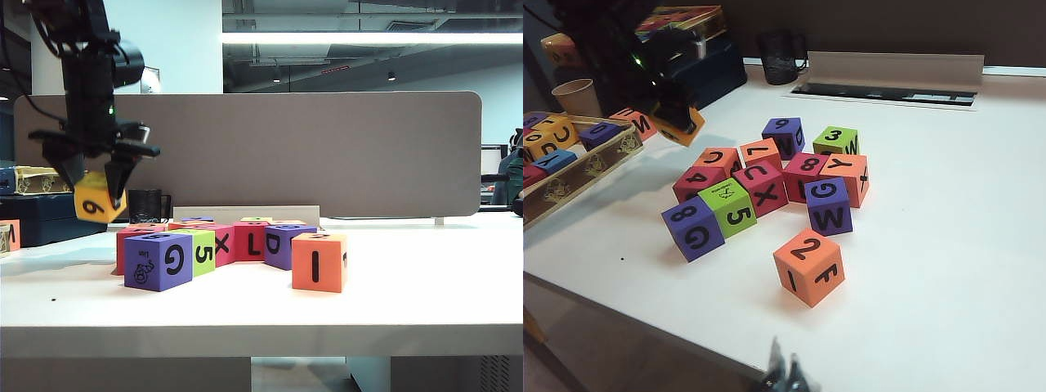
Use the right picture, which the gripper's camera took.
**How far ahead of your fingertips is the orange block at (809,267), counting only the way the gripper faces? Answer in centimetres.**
25.9

